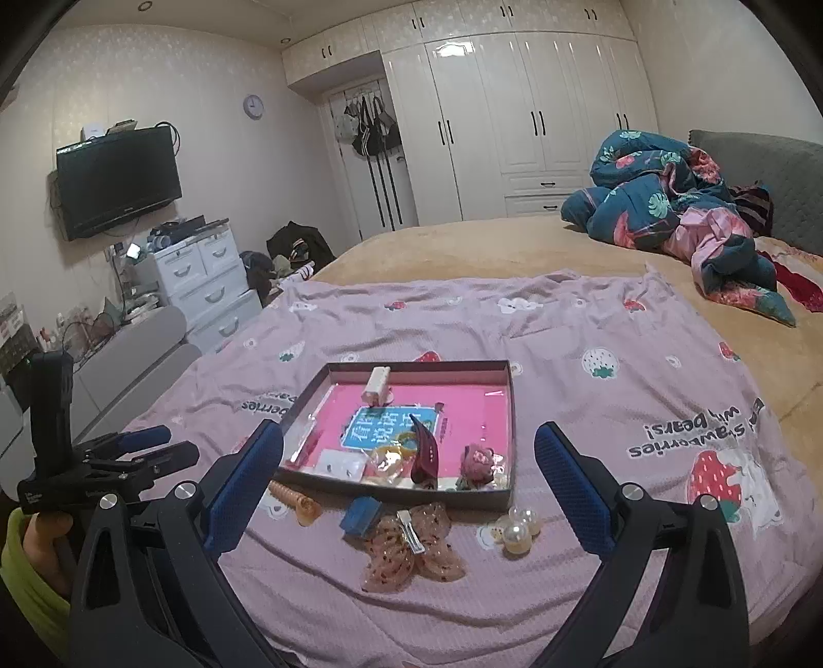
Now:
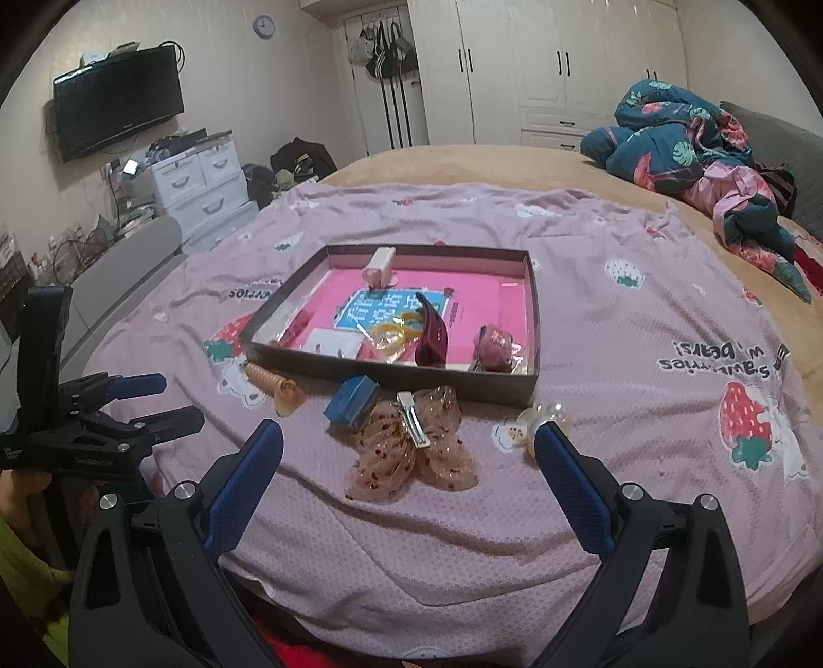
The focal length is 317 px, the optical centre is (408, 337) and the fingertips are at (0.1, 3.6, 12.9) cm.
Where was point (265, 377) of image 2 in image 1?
[286, 494]
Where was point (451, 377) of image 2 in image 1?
[441, 496]
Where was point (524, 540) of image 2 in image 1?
[500, 616]
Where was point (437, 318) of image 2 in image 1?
[429, 437]
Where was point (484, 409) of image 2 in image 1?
[470, 515]
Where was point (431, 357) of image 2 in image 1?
[424, 475]
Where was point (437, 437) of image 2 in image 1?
[430, 543]
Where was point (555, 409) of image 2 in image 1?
[526, 514]
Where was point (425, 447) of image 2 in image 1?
[421, 553]
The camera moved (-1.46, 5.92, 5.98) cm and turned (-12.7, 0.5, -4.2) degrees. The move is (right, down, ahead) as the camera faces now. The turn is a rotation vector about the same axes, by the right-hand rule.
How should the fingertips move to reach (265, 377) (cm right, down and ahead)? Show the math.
In image 1: (286, 494)
Lens distortion: too large to triangulate
Estimated depth ≈ 29.3 cm
Right of the camera ≈ -14.4 cm
Down from the camera ≈ 4.0 cm
From the fingertips = (right, down, depth) - fingertips = (-14.4, 4.0, 29.3) - (0.1, 3.6, 12.9) = (-14.5, 0.4, 16.4) cm
If I closed now, would that point be between the fingertips? no
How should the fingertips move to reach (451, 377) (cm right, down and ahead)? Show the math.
In image 1: (441, 496)
Lens distortion: too large to triangulate
Estimated depth ≈ 24.8 cm
Right of the camera = (x - centre x) · depth / focal length = (451 - 408) · 24.8 / 317 = 3.4 cm
Down from the camera = (y - centre y) · depth / focal length = (377 - 337) · 24.8 / 317 = 3.1 cm
From the fingertips = (right, down, depth) - fingertips = (3.4, 3.1, 24.8) - (0.1, 3.6, 12.9) = (3.3, -0.5, 11.9) cm
If I closed now, would that point be between the fingertips? no
